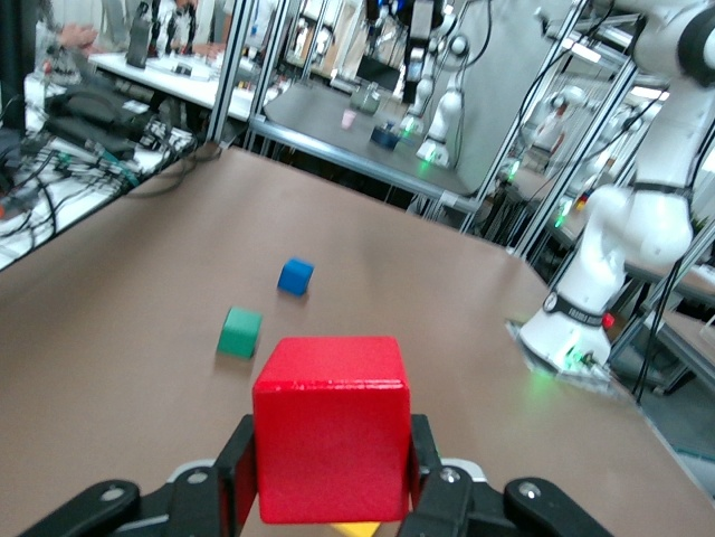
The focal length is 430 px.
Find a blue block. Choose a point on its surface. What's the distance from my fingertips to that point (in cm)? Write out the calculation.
Where the fingertips would meet: pixel (333, 437), depth ≈ 16.4 cm
Blue block: pixel (296, 273), depth ≈ 81.4 cm
Ahead = object depth - fingertip depth = 81.4 - 16.4 = 65.0 cm
Right of the fingertips ≈ -11.0 cm
Down from the fingertips ≈ -6.2 cm
Distance = sqrt(ahead^2 + right^2 + down^2) = sqrt(65.0^2 + (-11.0)^2 + (-6.2)^2) = 66.2 cm
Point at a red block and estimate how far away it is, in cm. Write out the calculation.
Location: (331, 396)
Edges: (255, 432), (409, 427)
Apparent size = sqrt((409 - 255)^2 + (432 - 427)^2) = 154 px
Actual size ≈ 4.8 cm
Distance from the camera = focal length * actual size / apparent size = 430 * 4.8 / 154 = 13.4 cm
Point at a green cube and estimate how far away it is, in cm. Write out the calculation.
Location: (241, 324)
Edges: (234, 354), (246, 310)
Apparent size = sqrt((246 - 234)^2 + (354 - 310)^2) = 46 px
Actual size ≈ 6.7 cm
Distance from the camera = focal length * actual size / apparent size = 430 * 6.7 / 46 = 62.6 cm
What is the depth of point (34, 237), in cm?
68.2
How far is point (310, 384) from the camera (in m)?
0.134
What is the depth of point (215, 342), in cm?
64.7
